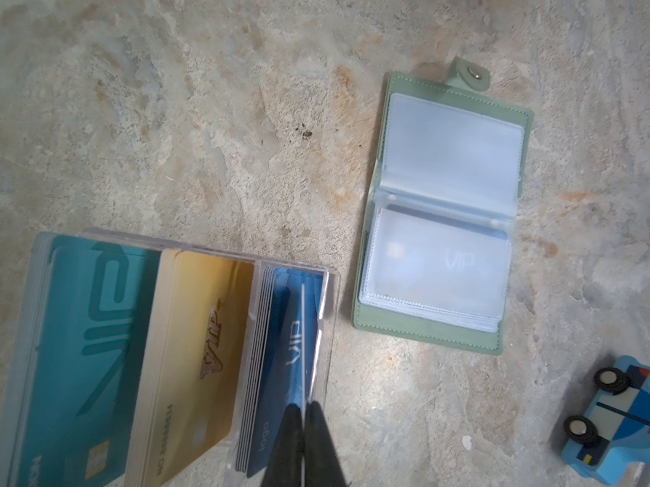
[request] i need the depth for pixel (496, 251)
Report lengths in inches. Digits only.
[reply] 7.6
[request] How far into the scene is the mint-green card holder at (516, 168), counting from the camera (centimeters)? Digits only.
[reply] 20.5
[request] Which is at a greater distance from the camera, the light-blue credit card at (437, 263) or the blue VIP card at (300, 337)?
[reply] light-blue credit card
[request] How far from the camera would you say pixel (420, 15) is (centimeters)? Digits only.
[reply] 20.8
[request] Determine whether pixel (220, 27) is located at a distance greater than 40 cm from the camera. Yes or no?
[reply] no
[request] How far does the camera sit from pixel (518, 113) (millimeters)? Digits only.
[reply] 210
